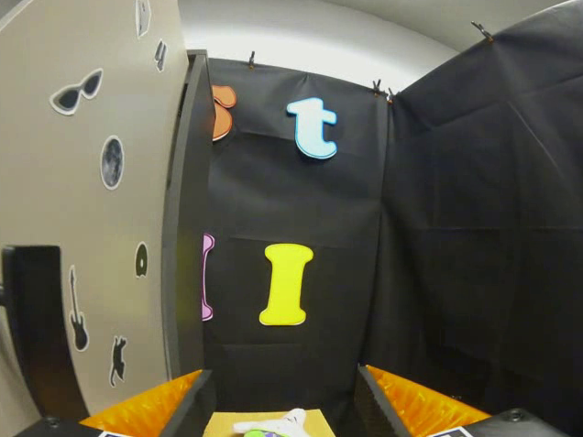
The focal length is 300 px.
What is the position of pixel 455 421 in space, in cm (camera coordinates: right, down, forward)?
(6.0, 8.0, 6.8)

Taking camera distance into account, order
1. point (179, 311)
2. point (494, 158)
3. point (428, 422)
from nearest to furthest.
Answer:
point (428, 422)
point (179, 311)
point (494, 158)

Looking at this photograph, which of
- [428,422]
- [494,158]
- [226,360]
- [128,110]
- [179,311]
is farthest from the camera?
[226,360]

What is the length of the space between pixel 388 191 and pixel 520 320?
718mm

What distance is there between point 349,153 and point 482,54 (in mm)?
651

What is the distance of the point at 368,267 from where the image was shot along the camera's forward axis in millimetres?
1062

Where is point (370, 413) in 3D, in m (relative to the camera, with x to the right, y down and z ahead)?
(0.036, 0.096, 0.098)

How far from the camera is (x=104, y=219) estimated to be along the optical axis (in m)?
0.190

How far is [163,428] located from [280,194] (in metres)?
0.909

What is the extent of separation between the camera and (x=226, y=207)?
901mm

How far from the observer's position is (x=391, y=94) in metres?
1.161

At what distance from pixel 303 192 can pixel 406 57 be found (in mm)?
1016

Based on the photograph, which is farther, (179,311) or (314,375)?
(314,375)

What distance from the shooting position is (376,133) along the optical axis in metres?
1.114

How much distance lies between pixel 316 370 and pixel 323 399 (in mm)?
180

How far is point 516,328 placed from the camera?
48.6 centimetres

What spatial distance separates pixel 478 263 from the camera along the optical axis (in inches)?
25.59

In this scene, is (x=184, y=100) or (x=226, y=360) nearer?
(x=184, y=100)

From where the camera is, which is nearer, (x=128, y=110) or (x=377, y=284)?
(x=128, y=110)

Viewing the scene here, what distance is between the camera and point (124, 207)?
0.231 metres

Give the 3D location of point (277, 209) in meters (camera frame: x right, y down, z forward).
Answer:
(-0.046, -0.034, 0.958)

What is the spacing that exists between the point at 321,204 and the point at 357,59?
2.636 feet

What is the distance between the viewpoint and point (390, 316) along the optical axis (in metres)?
0.973
